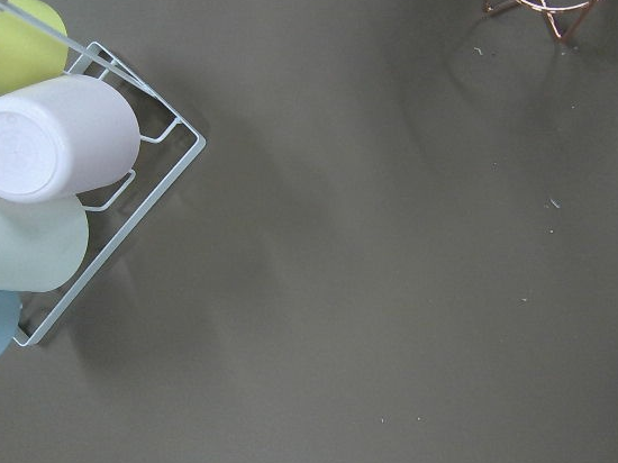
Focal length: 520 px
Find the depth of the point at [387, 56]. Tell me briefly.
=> Measured from the camera, the point at [387, 56] is 15.8 inches away.
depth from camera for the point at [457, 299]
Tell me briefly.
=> The depth of the point at [457, 299] is 15.1 inches.
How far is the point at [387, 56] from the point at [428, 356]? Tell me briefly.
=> As the crow flies, the point at [387, 56] to the point at [428, 356] is 9.1 inches.
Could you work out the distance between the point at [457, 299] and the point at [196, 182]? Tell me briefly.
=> The distance from the point at [457, 299] to the point at [196, 182] is 8.9 inches.
